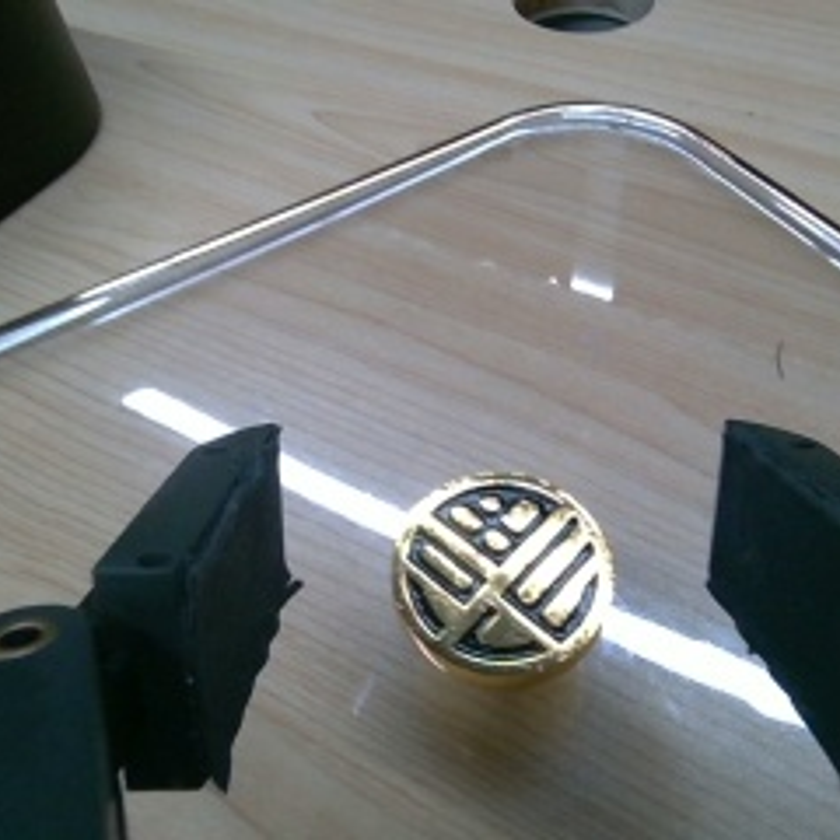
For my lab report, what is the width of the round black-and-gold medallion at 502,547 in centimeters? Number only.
3.1

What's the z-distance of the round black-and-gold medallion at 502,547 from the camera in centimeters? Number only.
11.4

